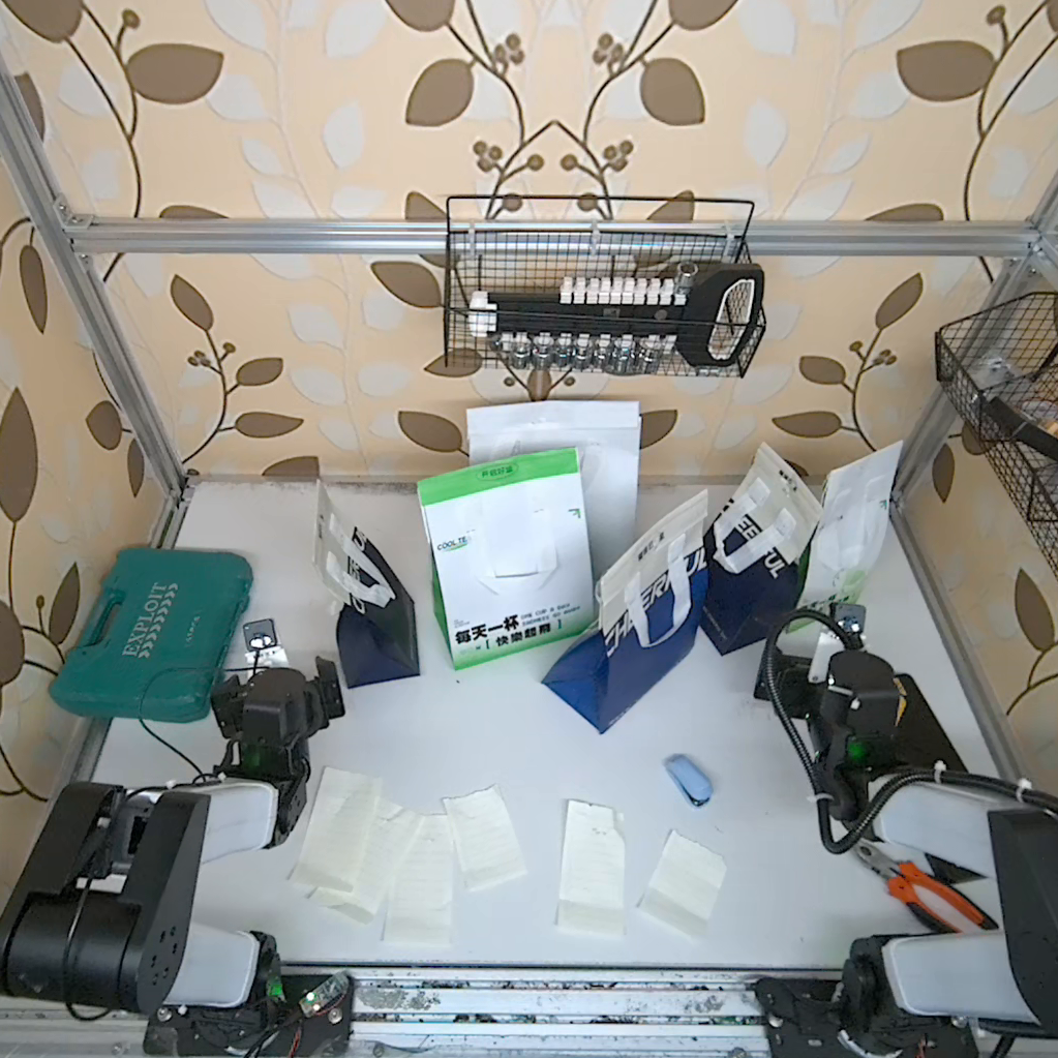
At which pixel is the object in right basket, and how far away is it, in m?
(1048, 428), 0.760 m
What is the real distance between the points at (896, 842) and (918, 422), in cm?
75.8
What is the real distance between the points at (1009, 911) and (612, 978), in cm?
42.4
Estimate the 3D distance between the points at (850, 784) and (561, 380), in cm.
67.5
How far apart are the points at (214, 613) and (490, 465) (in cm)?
42.5
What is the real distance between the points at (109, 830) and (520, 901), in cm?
47.5
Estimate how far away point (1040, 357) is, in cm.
88.4
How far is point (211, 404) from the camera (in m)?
1.164
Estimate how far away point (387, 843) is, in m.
0.874
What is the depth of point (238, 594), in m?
1.046
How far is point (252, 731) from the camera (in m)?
0.720
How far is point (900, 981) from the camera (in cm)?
63.0
